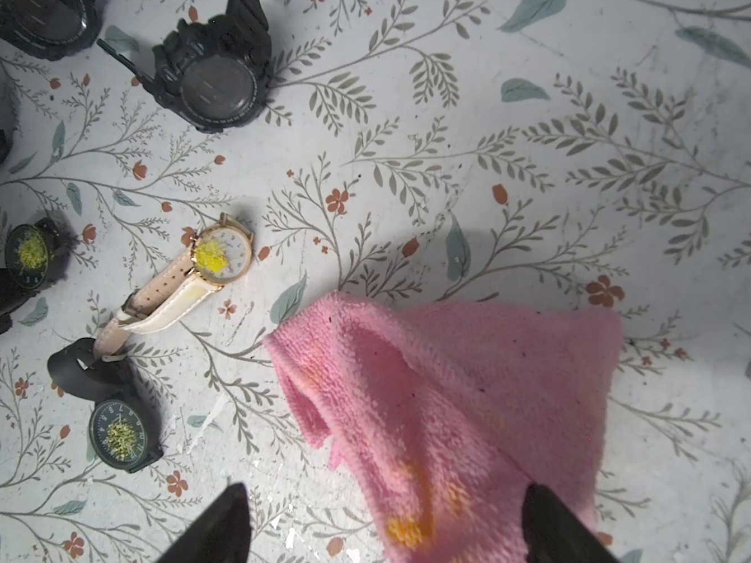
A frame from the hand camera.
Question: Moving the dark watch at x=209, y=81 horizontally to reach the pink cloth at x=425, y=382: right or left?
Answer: right

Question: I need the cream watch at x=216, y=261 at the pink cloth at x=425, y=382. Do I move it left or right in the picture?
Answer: right

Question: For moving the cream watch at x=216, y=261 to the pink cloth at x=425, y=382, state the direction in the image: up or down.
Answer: down

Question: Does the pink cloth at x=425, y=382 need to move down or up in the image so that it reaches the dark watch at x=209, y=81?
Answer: up

